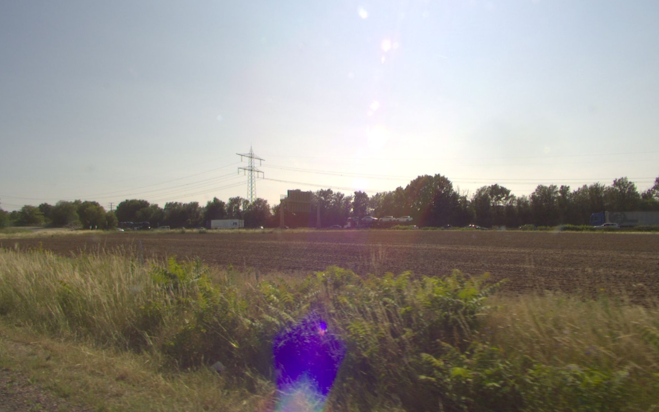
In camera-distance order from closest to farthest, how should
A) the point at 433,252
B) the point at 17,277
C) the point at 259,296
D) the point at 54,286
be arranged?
the point at 259,296 < the point at 54,286 < the point at 17,277 < the point at 433,252

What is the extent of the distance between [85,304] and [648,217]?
321ft

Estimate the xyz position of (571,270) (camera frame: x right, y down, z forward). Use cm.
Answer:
(771, 199, 1250)

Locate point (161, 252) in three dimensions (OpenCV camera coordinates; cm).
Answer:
(-823, 219, 1972)

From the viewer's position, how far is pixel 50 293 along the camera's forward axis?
7943mm

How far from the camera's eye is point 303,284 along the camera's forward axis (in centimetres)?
694

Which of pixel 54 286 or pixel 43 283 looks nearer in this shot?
pixel 54 286

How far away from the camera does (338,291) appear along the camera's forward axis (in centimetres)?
611

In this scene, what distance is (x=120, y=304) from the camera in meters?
6.67

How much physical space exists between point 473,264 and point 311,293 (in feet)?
32.8

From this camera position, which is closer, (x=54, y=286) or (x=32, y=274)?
(x=54, y=286)

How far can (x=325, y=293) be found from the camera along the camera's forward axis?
5414 millimetres

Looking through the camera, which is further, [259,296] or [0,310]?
[0,310]

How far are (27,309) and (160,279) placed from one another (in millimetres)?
2768

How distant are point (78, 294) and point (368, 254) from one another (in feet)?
41.9

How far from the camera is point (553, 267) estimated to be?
44.0ft

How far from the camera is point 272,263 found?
1448 cm

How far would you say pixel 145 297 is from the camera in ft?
22.8

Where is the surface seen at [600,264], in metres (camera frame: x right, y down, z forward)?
(9.89, 2.05, 14.33)

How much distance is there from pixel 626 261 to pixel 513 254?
430 cm

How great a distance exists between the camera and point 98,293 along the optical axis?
694 centimetres

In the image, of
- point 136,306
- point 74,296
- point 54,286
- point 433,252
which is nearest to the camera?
point 136,306

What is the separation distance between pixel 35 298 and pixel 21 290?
1.28 meters
